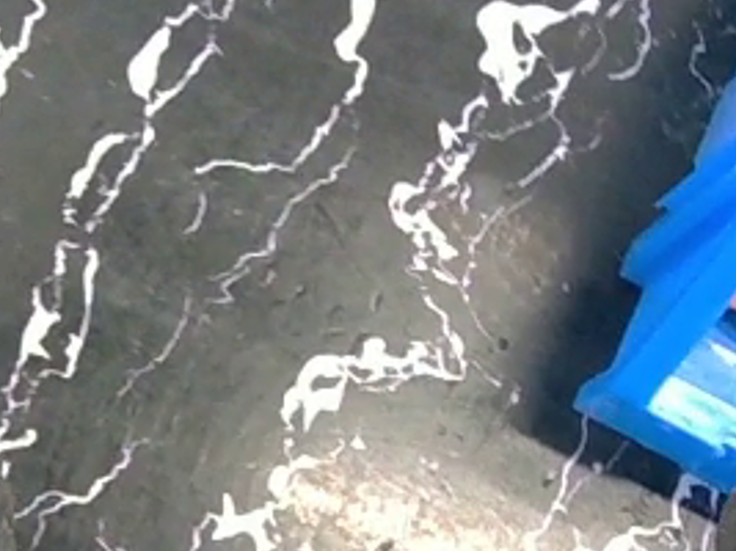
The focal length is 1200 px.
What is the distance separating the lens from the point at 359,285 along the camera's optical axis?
0.406 meters

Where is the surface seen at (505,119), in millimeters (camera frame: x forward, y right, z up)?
(434, 50, 55)

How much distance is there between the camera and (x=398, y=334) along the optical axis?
403mm

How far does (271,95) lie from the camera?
1.379 ft

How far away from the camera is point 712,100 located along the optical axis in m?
0.453

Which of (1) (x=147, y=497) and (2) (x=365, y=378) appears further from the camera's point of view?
(2) (x=365, y=378)

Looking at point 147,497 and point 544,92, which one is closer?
point 147,497

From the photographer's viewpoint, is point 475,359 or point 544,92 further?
point 544,92

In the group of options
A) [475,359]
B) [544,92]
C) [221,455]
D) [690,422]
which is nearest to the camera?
[690,422]

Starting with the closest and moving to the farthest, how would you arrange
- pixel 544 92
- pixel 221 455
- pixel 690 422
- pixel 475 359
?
1. pixel 690 422
2. pixel 221 455
3. pixel 475 359
4. pixel 544 92

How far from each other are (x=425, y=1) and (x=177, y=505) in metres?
0.202

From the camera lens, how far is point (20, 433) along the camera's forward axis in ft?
1.217

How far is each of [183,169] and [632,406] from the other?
0.168 metres

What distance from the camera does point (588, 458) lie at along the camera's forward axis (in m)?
0.403

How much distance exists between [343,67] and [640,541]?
0.637 ft

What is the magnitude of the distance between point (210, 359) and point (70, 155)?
83mm

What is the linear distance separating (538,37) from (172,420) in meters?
0.195

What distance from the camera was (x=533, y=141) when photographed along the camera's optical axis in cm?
43.4

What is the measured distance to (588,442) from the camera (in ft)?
1.328

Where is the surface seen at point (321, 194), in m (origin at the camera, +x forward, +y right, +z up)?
(0.413, -0.016, 0.027)

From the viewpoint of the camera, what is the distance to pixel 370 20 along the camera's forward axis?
0.436 metres

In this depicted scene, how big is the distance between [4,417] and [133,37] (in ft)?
0.453

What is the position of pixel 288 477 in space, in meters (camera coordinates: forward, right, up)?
(0.383, -0.026, -0.066)
